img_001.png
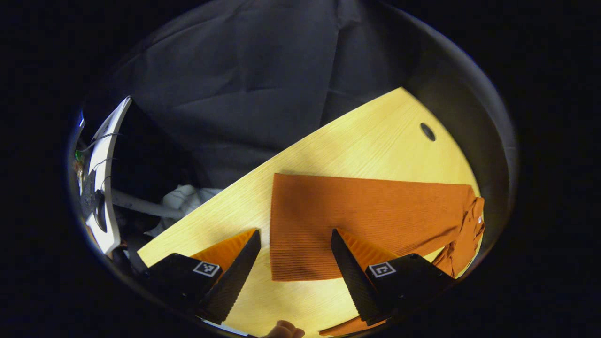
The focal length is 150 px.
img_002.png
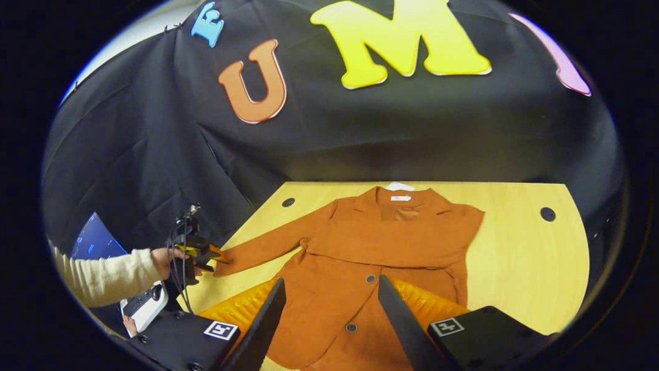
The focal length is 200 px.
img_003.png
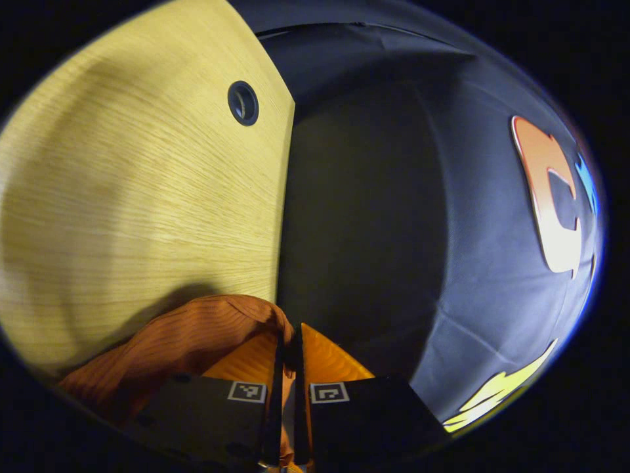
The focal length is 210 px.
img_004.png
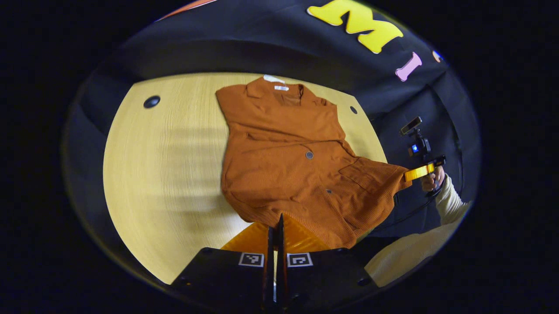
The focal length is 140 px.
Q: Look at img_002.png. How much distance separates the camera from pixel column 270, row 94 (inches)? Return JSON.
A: {"value_in": 21.6}
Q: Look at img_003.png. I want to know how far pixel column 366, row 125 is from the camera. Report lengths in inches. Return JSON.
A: {"value_in": 10.4}
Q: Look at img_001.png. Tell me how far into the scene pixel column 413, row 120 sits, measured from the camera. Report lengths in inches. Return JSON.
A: {"value_in": 9.1}
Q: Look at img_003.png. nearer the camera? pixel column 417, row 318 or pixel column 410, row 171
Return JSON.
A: {"value": "pixel column 417, row 318"}
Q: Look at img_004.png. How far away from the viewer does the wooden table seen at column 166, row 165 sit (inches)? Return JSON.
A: {"value_in": 8.7}
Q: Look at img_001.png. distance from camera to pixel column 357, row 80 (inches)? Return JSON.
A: {"value_in": 13.8}
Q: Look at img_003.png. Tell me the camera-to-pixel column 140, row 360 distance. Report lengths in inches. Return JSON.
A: {"value_in": 2.4}
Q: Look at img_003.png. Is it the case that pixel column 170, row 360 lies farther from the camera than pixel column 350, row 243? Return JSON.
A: {"value": false}
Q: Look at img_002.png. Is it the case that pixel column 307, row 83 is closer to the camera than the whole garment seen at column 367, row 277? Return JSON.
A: {"value": false}
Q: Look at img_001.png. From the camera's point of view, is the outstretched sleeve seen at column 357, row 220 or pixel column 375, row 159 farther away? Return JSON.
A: {"value": "pixel column 375, row 159"}
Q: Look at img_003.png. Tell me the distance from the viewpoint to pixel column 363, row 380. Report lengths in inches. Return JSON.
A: {"value_in": 2.4}
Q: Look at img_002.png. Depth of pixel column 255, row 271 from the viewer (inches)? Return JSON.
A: {"value_in": 18.7}
